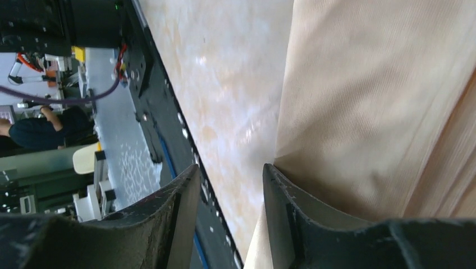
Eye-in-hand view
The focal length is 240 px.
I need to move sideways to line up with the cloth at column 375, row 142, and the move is 59 millimetres to the right.
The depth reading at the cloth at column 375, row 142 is 97 millimetres.
